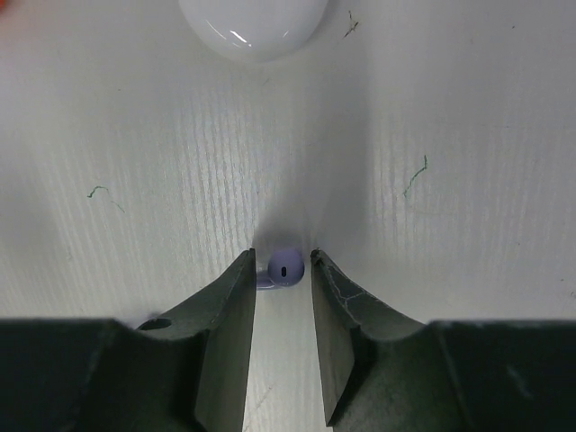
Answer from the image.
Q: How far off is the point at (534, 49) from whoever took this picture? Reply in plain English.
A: About 11.6 centimetres.
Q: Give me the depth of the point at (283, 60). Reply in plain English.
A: 12.6 centimetres from the camera.
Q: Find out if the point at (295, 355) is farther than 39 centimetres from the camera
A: nope
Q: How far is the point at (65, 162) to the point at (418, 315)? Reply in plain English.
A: Somewhere around 16.8 centimetres.
